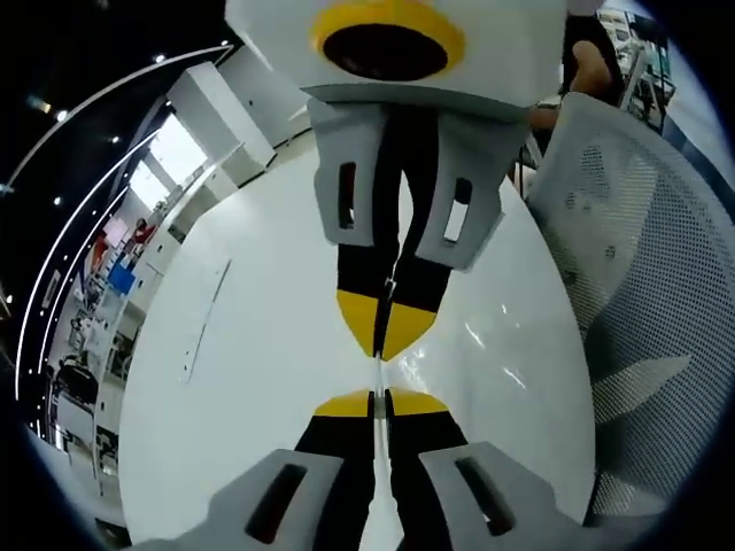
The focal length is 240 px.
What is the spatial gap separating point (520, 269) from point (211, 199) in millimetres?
3022

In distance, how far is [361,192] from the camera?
0.09m

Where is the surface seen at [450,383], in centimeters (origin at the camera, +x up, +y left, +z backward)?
(-9.8, -6.9, -19.2)

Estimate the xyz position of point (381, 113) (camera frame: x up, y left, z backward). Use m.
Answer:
(0.057, -0.003, -0.072)

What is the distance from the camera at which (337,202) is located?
0.10m

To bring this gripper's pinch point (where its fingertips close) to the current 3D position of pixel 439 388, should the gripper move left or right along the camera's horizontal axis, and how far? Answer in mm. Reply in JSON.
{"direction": "right", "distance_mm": 62}

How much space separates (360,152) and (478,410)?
20.5cm

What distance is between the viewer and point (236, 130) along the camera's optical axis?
286.6 cm

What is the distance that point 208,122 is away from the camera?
263.8 cm

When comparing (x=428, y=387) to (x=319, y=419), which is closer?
(x=319, y=419)

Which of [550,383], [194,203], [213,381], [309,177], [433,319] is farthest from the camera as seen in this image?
[194,203]

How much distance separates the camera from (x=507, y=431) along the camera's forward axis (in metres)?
0.15

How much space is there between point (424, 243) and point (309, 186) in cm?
50.7

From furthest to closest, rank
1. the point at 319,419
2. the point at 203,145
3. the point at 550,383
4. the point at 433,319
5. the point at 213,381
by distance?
1. the point at 203,145
2. the point at 213,381
3. the point at 550,383
4. the point at 433,319
5. the point at 319,419

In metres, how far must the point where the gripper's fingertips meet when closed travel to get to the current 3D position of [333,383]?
0.14

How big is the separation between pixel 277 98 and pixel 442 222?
479.2cm

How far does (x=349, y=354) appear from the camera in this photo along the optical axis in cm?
25.0

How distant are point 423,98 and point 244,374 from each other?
0.36 metres

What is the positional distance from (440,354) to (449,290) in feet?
0.22

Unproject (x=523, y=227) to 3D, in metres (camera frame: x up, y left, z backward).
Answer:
(0.056, -0.181, -0.248)

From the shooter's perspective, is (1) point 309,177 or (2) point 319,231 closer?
(2) point 319,231

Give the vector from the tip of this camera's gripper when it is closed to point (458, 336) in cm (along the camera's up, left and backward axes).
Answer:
(-0.9, -8.4, -9.0)

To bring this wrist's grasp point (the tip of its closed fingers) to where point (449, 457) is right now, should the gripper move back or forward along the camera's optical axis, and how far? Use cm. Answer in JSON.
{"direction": "back", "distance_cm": 7.2}

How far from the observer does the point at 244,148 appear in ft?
9.61

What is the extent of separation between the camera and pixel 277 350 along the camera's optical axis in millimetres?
290

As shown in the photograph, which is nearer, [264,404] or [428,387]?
[428,387]

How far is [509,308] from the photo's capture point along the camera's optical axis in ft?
0.68
